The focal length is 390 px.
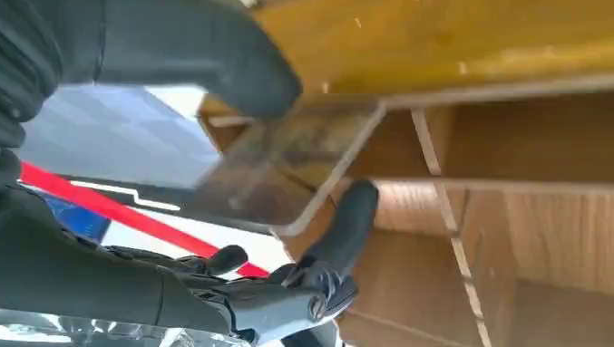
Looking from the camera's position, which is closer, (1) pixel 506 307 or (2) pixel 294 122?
(2) pixel 294 122

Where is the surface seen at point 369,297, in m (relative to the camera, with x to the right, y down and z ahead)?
(0.035, 0.070, 0.221)

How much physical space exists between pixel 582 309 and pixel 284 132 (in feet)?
0.54

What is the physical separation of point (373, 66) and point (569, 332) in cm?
15.8

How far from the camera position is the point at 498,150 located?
0.12 meters

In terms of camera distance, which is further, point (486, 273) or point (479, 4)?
point (486, 273)

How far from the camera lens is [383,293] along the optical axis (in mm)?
218

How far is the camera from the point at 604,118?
107mm

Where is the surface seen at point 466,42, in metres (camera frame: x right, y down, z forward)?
(0.042, -0.034, 0.105)

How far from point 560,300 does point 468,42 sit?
15.3cm

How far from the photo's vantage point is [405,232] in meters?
0.23

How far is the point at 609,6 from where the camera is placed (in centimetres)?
8.6

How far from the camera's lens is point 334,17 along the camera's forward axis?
0.15 meters

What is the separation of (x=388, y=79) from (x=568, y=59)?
1.74 inches

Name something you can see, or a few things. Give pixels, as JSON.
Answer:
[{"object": "clear card", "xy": [292, 173]}]

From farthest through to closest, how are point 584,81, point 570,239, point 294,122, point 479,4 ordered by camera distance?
point 570,239 > point 294,122 > point 479,4 > point 584,81

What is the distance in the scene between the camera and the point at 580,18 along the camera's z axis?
0.09 metres

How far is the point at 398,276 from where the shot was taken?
0.718 feet
